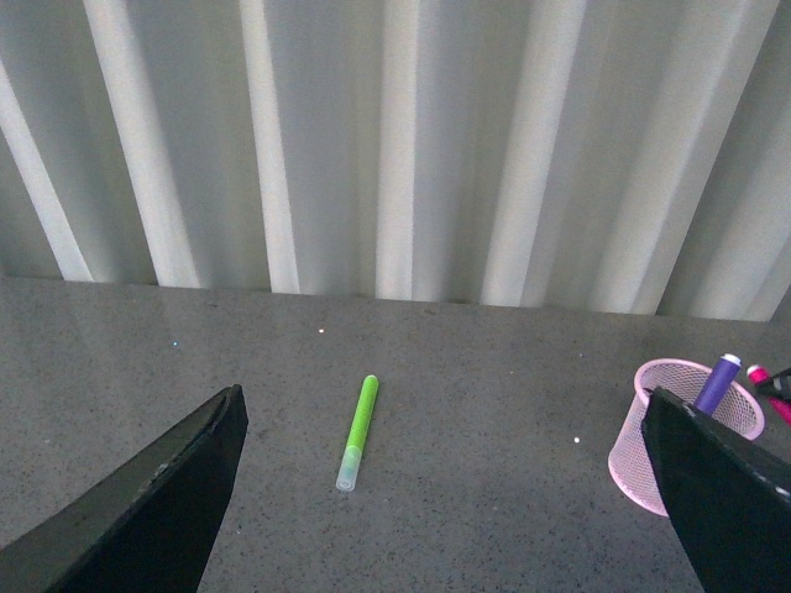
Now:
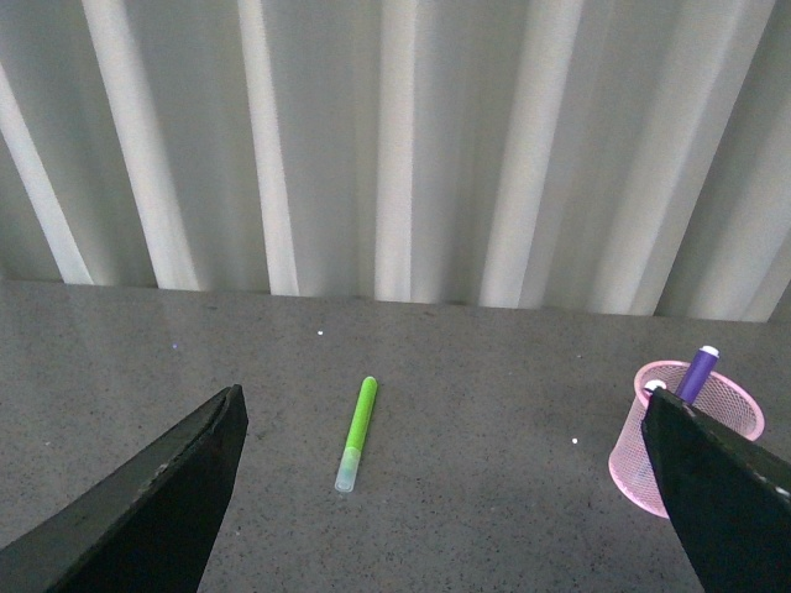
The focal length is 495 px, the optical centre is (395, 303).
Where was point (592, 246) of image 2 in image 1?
[594, 245]
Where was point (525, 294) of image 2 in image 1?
[527, 293]
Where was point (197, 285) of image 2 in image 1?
[197, 283]
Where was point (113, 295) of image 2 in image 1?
[113, 293]
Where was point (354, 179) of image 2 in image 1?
[355, 177]
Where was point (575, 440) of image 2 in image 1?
[577, 439]
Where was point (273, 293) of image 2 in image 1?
[274, 291]
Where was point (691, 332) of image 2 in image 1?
[693, 331]
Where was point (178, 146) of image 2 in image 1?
[179, 143]
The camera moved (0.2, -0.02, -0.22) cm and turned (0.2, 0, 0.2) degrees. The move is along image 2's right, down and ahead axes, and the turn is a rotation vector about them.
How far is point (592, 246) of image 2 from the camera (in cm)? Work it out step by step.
Same point in image 1: (594, 245)
Lens distortion: small
With the camera's turn undone = (594, 245) rotated by (-0.2, 0, -0.2) degrees = (594, 246)
Shift in x = 594 - 592 = 2 px, too small to triangulate
Depth ≈ 66.4 cm
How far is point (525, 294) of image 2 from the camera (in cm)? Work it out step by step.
Same point in image 1: (527, 293)
Lens distortion: small
With the camera's turn undone = (527, 293) rotated by (-0.2, 0, -0.2) degrees = (527, 294)
Shift in x = 527 - 525 = 2 px, too small to triangulate
Depth ≈ 66.2 cm
